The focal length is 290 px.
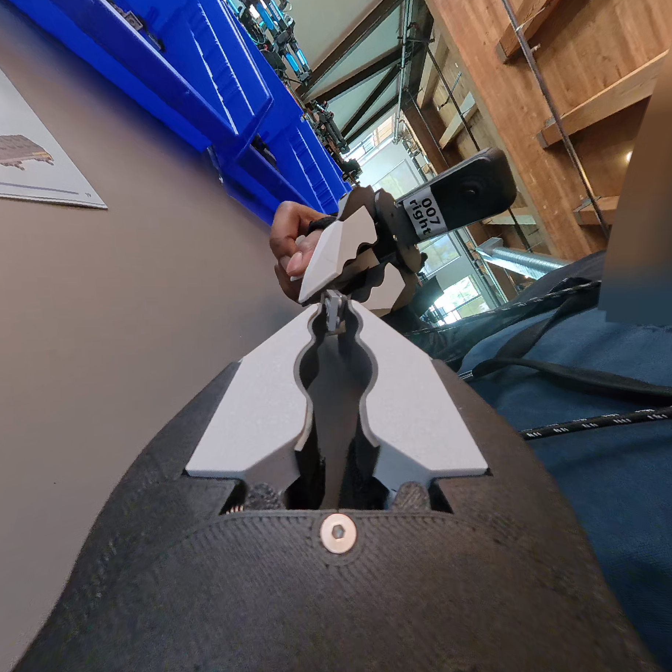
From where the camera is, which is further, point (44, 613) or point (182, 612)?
point (44, 613)

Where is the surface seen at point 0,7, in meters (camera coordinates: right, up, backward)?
(-0.226, 0.221, -0.199)

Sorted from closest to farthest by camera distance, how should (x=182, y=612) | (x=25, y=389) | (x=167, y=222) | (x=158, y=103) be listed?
(x=182, y=612) < (x=25, y=389) < (x=167, y=222) < (x=158, y=103)

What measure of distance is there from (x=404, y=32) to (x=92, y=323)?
22.227 feet

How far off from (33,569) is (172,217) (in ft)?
0.75

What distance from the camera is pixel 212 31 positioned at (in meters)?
0.37

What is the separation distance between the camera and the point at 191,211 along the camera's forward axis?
0.27 m

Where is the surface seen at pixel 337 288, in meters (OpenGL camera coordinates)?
(0.001, 0.040, -0.245)

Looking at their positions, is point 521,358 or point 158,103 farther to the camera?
point 158,103

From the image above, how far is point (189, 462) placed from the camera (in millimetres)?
66

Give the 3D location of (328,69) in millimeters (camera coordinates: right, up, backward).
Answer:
(-111, 4067, -4489)

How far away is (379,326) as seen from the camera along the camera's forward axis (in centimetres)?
11.1

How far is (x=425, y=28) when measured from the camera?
4.65 metres

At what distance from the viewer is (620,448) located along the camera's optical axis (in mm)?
152

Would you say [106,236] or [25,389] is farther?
[106,236]

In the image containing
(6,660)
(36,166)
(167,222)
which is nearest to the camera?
(6,660)

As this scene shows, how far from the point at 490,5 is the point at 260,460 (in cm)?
574.6

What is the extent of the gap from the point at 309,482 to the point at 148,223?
0.22 meters

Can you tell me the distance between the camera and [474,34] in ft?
12.21

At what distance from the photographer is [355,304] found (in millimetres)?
127

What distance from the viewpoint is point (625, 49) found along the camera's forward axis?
2637mm

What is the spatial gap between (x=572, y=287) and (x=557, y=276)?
7.1cm

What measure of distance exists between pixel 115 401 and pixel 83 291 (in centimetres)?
6.0
